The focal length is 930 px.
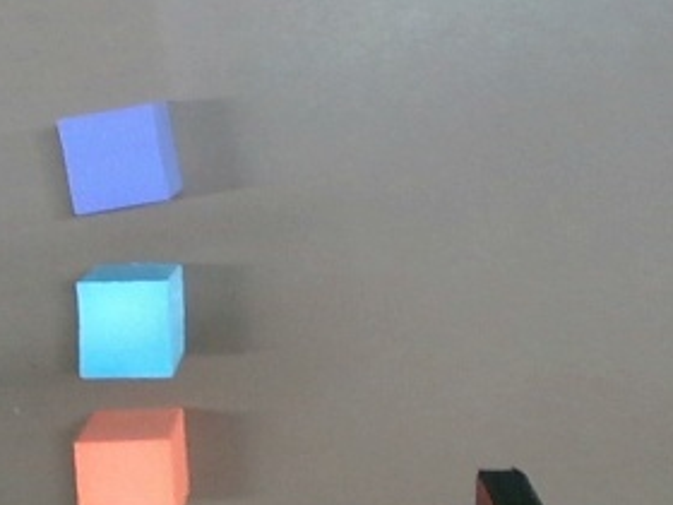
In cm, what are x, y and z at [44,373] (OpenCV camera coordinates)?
(-20.3, 8.4, 64.6)

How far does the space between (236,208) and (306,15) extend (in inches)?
5.36

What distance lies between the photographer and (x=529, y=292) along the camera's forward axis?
640mm

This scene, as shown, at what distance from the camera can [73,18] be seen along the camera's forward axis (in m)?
0.595

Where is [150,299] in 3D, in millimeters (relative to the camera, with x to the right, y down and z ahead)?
(-115, 28, 575)

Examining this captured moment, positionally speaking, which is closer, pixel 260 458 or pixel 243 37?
pixel 243 37

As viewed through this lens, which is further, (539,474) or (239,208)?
(539,474)

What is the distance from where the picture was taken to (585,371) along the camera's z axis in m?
0.652

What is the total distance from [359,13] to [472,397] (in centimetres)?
27.1

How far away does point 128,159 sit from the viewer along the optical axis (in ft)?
1.825

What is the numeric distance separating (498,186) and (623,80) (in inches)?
4.17

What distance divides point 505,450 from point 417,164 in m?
0.206

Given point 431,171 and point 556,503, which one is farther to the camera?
point 556,503

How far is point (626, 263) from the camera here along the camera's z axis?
2.092 ft

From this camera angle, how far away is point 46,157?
2.016 feet

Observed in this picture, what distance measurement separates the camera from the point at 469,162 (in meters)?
0.621

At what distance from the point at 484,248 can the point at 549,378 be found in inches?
3.93

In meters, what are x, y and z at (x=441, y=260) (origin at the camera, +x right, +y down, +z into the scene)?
(0.069, 0.004, 0.635)

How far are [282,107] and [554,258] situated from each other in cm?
20.7

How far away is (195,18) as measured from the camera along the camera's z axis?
0.597m

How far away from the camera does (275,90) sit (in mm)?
609
